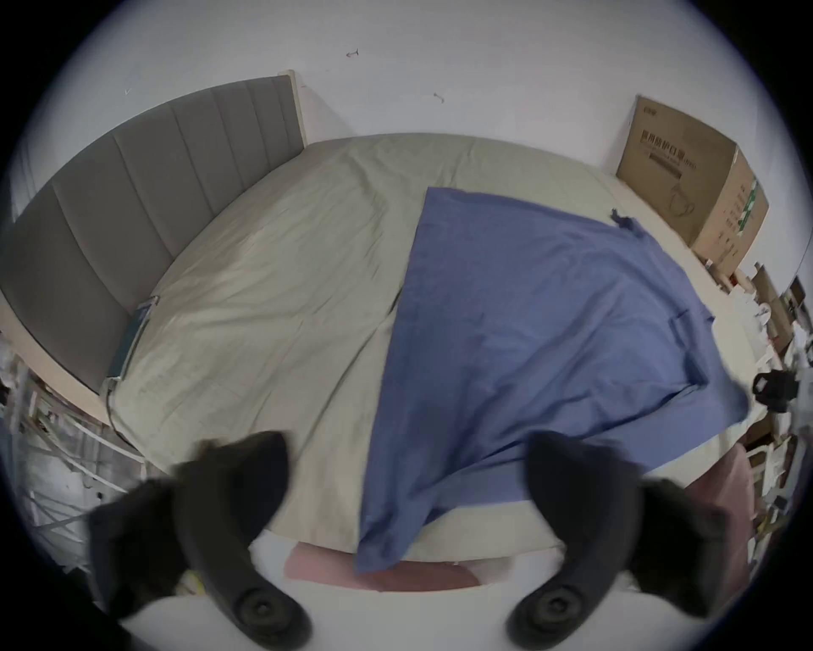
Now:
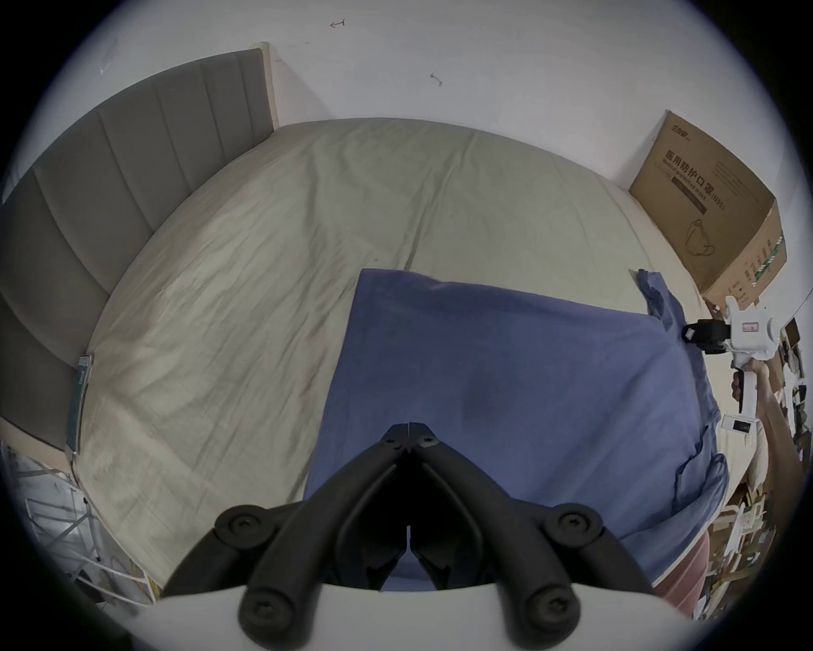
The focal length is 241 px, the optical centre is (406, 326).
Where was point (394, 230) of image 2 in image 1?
[429, 195]
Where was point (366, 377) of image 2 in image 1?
[429, 257]
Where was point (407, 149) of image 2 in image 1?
[425, 152]
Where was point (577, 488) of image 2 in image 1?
[593, 324]
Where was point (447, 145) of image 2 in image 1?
[455, 149]
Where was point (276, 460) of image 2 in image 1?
[368, 305]
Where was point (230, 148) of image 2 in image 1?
[273, 158]
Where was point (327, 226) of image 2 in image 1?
[381, 194]
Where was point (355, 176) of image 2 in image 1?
[391, 169]
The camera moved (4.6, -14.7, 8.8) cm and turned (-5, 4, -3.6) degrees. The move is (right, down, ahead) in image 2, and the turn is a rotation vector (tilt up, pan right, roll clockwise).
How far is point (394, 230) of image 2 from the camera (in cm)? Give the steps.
In image 1: (429, 195)
Lens distortion: too large to triangulate
Depth ≈ 28.1 cm
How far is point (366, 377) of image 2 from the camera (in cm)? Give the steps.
In image 1: (429, 257)
Lens distortion: small
Without the rotation = (429, 257) rotated by (5, -4, 3.6) degrees = (418, 235)
Shift in y = 235 - 377 = -142 px
Pixels from centre = 235 - 326 = -91 px
Depth = (focal length × move down - pixels from centre × move ahead) / shift = (241 × (-14.7) - (-91) × 8.8) / (-142) = (-3542.7 - (-800.8)) / (-142) = -2741.9 / (-142) = 19.3 cm
